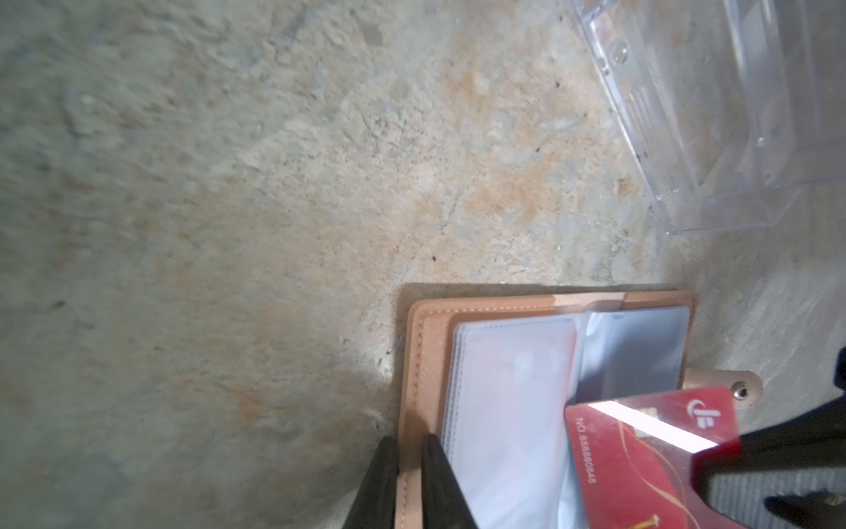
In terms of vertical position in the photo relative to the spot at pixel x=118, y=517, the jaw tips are further up.
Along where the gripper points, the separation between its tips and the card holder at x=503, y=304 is 1.1 inches.
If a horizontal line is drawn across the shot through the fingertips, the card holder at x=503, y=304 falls above it.
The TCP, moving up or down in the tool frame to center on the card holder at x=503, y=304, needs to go 1.4 inches up.
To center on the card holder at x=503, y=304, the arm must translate right.
